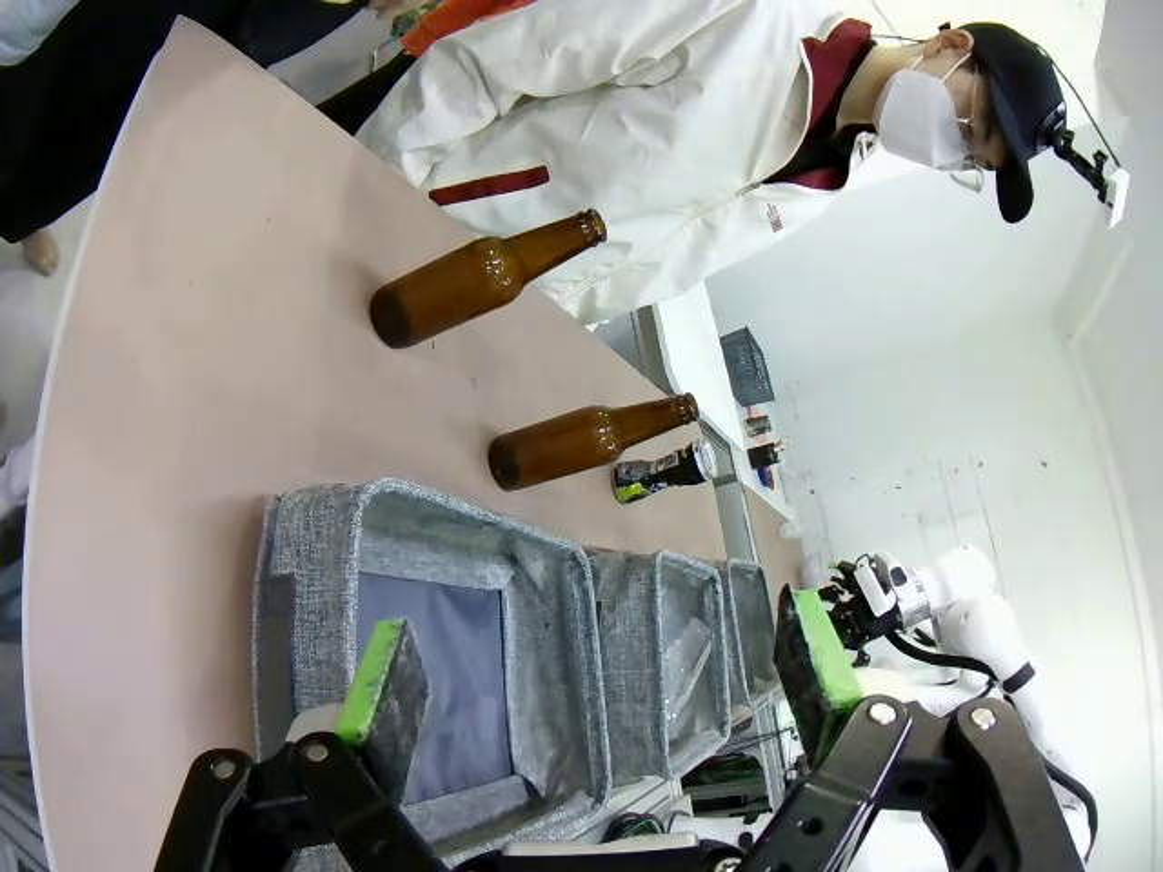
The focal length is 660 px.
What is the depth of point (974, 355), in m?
3.310
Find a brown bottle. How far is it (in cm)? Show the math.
Position in the image: (478, 277)
Edge pixels: (473, 241), (502, 304)
Span in pixels = sqrt((502 - 473)^2 + (304 - 241)^2) = 69 px
Physical span ≈ 5.1 cm
Distance from the camera = focal length * physical span / span in pixels = 660 * 5.1 / 69 = 48.8 cm
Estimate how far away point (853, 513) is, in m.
3.498
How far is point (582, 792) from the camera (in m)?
0.479
